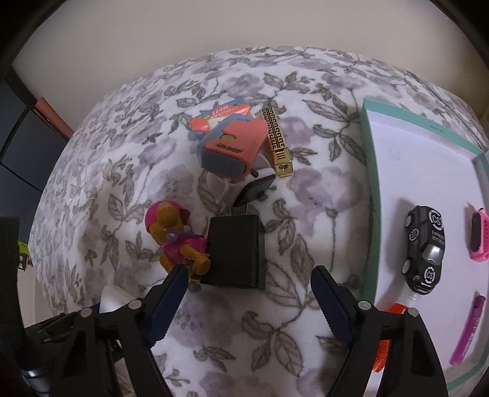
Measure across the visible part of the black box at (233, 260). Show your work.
Physical span ≈ 4.9 cm
Edges: (232, 287), (237, 215)
Span in pixels = √((237 - 232)² + (287 - 215)²) = 72 px
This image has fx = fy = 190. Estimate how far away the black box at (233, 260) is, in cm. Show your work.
Distance from the camera = focal length × physical span / span in pixels = 190 × 4.9 / 72 = 12.9 cm
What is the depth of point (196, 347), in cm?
12.7
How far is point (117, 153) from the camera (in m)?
0.25
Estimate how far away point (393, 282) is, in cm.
10.9
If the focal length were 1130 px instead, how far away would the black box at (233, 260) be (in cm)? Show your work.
Distance from the camera = focal length × physical span / span in pixels = 1130 × 4.9 / 72 = 76.9 cm
